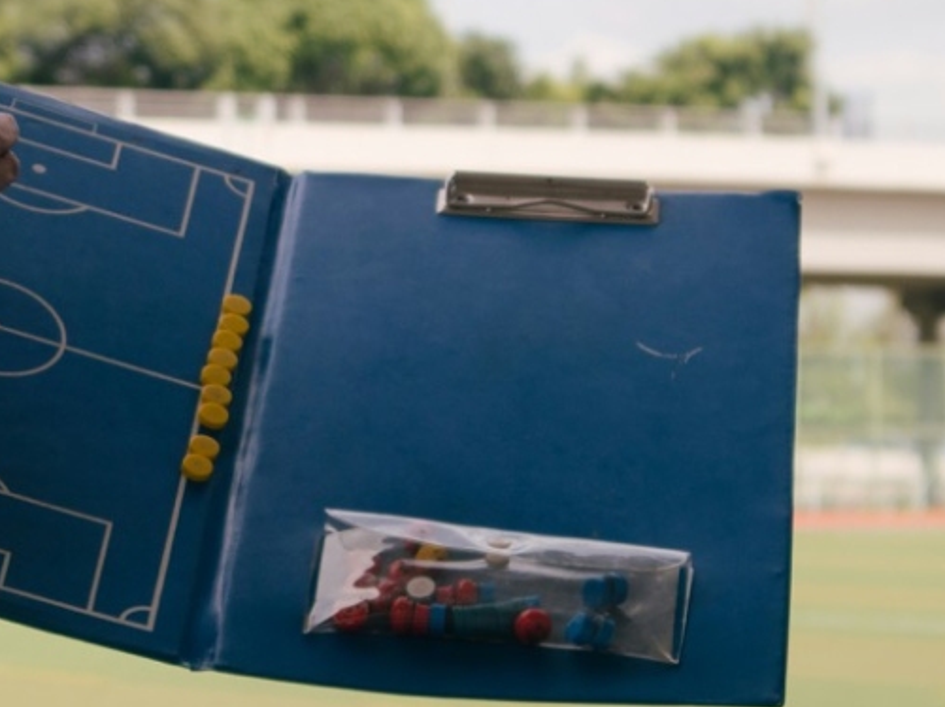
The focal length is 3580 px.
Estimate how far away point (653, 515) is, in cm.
166.5
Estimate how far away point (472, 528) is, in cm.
167.3
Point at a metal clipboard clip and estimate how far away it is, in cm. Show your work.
Position in the image: (551, 198)
Edges: (438, 193), (661, 206)
Size in pixels = √((661 - 438)² + (206 - 193)²) = 223 px
True size ≈ 10.7 cm
Distance = focal length × true size / size in pixels = 3580 × 10.7 / 223 = 171.8 cm
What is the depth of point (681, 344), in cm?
169.8
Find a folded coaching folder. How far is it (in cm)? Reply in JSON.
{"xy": [325, 404], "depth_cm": 169.6}
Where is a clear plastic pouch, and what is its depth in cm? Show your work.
Position in the image: (498, 587)
Edges: (317, 570), (685, 604)
Size in pixels = √((685 - 317)² + (604 - 570)²) = 370 px
True size ≈ 17.2 cm
Distance = focal length × true size / size in pixels = 3580 × 17.2 / 370 = 166.4 cm
